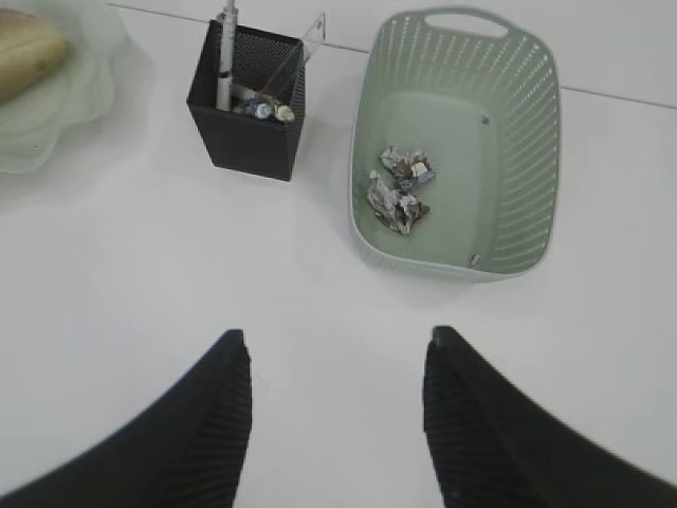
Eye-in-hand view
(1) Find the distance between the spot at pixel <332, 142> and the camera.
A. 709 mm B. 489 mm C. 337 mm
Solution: B.
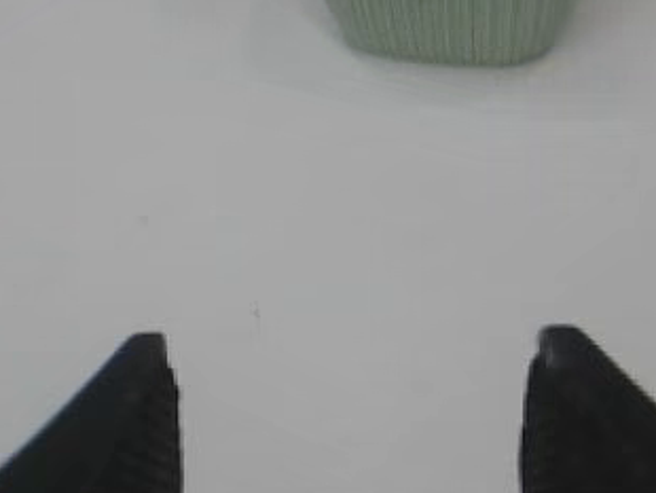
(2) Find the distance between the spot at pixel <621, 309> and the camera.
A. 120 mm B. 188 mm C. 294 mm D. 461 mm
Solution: D.
